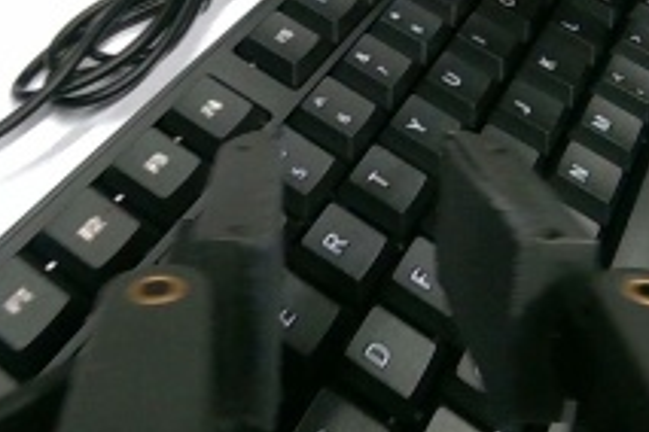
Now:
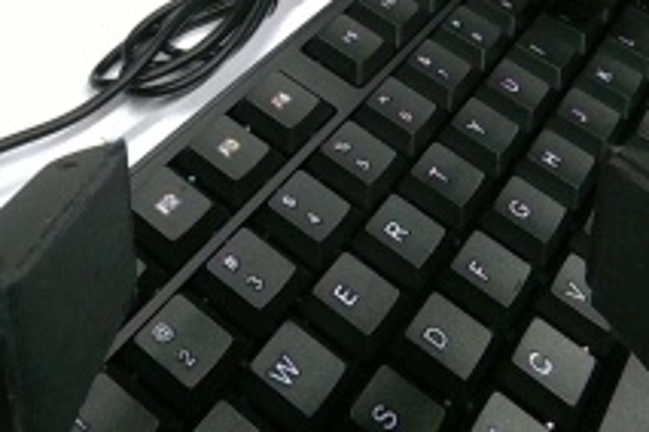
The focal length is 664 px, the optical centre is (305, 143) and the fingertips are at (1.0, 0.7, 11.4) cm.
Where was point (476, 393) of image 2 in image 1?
[421, 407]
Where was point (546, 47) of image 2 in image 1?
[488, 36]
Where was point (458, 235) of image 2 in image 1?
[400, 243]
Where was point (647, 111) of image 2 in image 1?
[591, 99]
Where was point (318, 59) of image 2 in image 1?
[252, 60]
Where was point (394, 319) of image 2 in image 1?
[334, 337]
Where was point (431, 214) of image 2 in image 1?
[372, 222]
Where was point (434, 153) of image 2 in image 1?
[373, 156]
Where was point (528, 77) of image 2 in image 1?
[470, 70]
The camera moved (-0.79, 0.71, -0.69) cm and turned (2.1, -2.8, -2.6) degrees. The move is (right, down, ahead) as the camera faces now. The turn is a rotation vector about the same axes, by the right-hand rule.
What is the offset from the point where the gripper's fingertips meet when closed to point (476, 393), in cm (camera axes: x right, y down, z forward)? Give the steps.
In image 1: (421, 407)
Lens distortion: small
Without the rotation = (421, 407) rotated by (-2.1, 2.8, 2.6) degrees = (444, 444)
Disparity in y = 444 - 393 = 51 px
Pixels from centre = 444 - 143 = 301 px
Depth = (focal length * move down - pixels from centre * move ahead) / disparity = (664 * 0.71 - 301 * (-0.69)) / 51 = (471.44 - (-207.69)) / 51 = 679.13 / 51 = 13.3 cm
Right of the camera = (x - centre x) * depth / focal length = (476 - 305) * 13.3 / 664 = 3.4 cm
Down from the camera = (y - centre y) * depth / focal length = (393 - 143) * 13.3 / 664 = 5.0 cm
Offset = (right, down, depth) - fingertips = (3.4, 5.0, 13.3) - (1.0, 0.7, 11.4) = (2.4, 4.3, 1.9) cm
Between the fingers? no
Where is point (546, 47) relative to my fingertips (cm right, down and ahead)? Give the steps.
In image 1: (488, 36)
Lens distortion: small
Without the rotation = (488, 36) rotated by (-2.1, 2.8, 2.6) degrees = (527, 69)
Disparity in y = 69 - 47 = 22 px
Pixels from centre = 69 - 143 = -74 px
Depth = (focal length * move down - pixels from centre * move ahead) / disparity = (664 * 0.71 - (-74) * (-0.69)) / 22 = (471.44 - 51.06) / 22 = 420.38 / 22 = 19.1 cm
Right of the camera = (x - centre x) * depth / focal length = (546 - 305) * 19.1 / 664 = 6.9 cm
Down from the camera = (y - centre y) * depth / focal length = (47 - 143) * 19.1 / 664 = -2.8 cm
Offset = (right, down, depth) - fingertips = (6.9, -2.8, 19.1) - (1.0, 0.7, 11.4) = (5.9, -3.5, 7.7) cm
Between the fingers? no
